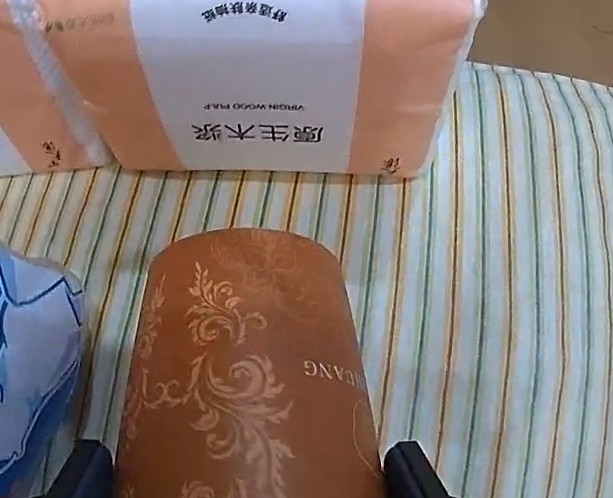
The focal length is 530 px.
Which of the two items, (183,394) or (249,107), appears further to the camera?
(249,107)

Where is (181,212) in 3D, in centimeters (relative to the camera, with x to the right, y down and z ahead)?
(-4.3, -1.3, 18.0)

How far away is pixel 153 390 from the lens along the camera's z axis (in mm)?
102

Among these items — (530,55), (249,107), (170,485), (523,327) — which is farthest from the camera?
(530,55)

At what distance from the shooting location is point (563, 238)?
17.6 cm

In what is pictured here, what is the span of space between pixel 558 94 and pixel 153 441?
205 millimetres

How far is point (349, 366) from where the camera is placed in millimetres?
114

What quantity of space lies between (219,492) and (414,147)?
118mm

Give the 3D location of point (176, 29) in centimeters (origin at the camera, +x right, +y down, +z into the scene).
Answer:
(-3.0, -5.4, 11.7)

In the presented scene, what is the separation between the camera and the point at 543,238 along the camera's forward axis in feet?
0.577

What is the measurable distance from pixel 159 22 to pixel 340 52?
4.4 centimetres

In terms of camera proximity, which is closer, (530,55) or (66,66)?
(66,66)

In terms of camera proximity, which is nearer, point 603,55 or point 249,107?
point 249,107

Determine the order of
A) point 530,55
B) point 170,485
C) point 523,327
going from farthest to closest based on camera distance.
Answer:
point 530,55
point 523,327
point 170,485

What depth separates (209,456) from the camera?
89mm

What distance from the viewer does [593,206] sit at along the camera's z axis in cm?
18.1

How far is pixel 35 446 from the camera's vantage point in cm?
11.8

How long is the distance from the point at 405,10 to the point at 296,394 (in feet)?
0.292

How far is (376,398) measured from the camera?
0.510 ft

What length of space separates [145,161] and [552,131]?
157 mm

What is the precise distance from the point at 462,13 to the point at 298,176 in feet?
0.290

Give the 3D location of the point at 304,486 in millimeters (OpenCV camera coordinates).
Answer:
(0, 43, 88)

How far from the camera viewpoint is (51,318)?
0.388 ft
